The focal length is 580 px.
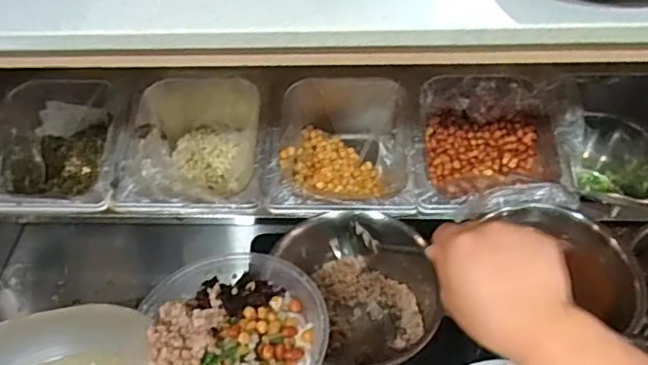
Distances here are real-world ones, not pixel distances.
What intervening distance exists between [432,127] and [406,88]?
2.15 inches

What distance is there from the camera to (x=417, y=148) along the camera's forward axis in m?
0.611

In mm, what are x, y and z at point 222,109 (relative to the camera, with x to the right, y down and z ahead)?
(-126, -91, 722)

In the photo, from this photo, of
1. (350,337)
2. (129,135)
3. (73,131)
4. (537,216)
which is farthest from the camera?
(73,131)

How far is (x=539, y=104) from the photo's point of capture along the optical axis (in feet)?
2.032

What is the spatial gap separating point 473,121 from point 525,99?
0.063 metres

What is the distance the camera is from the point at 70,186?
28.20 inches

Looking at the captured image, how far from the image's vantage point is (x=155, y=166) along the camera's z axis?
622 mm

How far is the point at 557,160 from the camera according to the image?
60.0 centimetres

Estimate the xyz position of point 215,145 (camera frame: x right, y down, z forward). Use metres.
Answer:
(-0.137, -0.046, 0.737)

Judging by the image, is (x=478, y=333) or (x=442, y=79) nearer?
(x=478, y=333)

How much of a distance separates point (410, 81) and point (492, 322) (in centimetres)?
34.8

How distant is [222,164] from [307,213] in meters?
0.177

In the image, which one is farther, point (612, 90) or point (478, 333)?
point (612, 90)

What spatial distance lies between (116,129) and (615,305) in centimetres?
54.4

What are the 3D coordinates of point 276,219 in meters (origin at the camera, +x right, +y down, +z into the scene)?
(-0.050, 0.038, 0.610)

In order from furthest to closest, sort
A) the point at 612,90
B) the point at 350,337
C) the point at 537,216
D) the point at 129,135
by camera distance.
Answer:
the point at 612,90, the point at 129,135, the point at 350,337, the point at 537,216

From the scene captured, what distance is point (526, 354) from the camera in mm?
341

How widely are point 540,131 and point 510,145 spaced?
36mm

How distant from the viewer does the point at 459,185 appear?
2.001 feet

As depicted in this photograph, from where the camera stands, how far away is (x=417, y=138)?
62.1 centimetres

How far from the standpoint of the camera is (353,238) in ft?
1.830

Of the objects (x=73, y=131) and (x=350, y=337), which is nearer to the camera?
(x=350, y=337)
